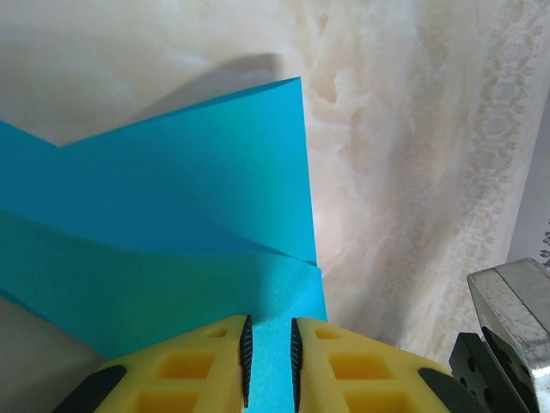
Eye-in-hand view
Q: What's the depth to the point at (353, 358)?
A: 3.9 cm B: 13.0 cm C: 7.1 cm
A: C
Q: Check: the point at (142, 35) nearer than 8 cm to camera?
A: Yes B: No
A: A
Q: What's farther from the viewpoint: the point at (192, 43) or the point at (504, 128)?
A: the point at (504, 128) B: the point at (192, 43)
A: A
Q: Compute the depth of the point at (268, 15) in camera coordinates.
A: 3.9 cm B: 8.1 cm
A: B
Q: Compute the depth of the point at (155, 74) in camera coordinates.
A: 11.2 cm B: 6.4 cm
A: B
